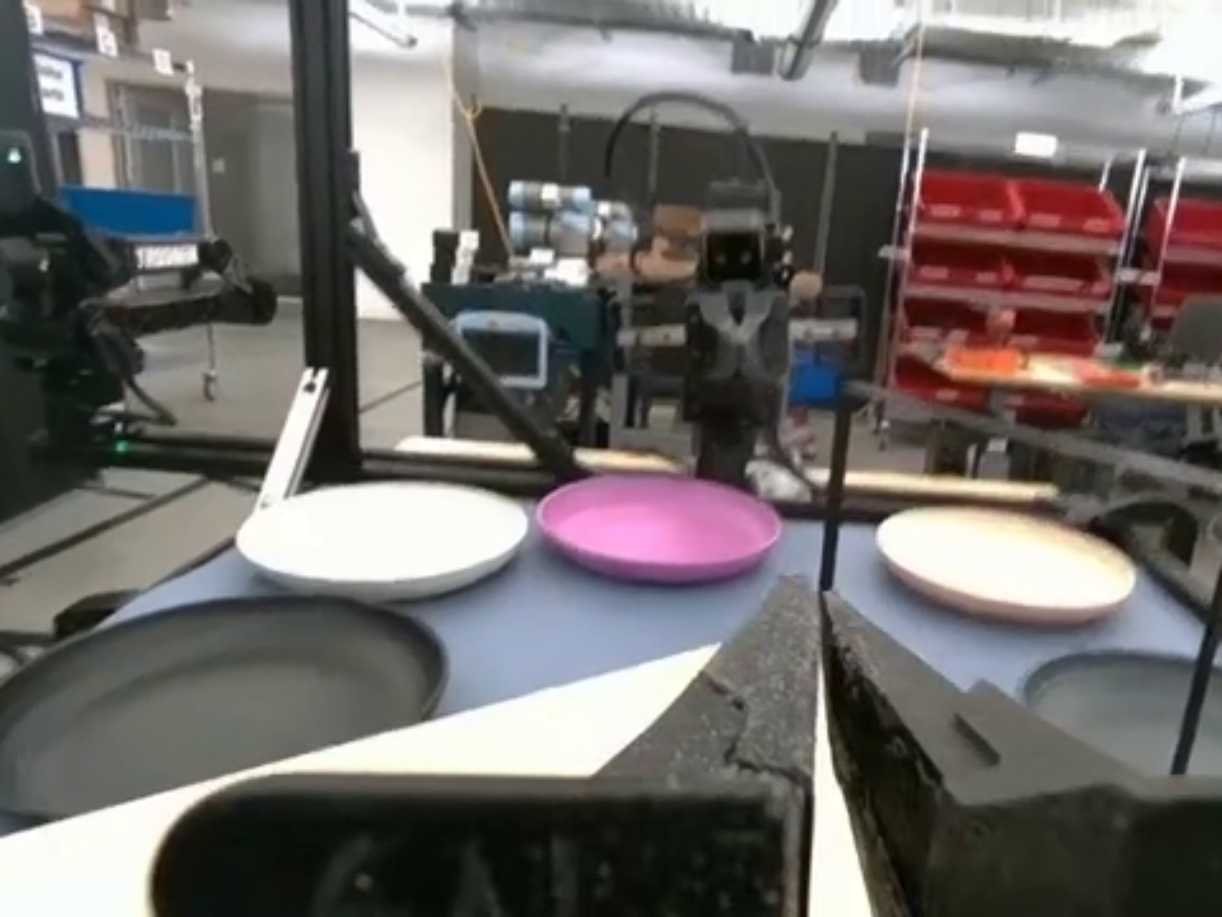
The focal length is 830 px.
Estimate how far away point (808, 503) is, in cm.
76.8
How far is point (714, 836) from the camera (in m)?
0.036
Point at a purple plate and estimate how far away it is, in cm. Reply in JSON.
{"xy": [650, 526], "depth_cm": 68.2}
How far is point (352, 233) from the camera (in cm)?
69.1
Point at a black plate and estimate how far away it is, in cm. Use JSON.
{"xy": [220, 686], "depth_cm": 41.3}
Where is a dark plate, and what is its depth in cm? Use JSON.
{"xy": [1108, 696], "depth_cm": 46.8}
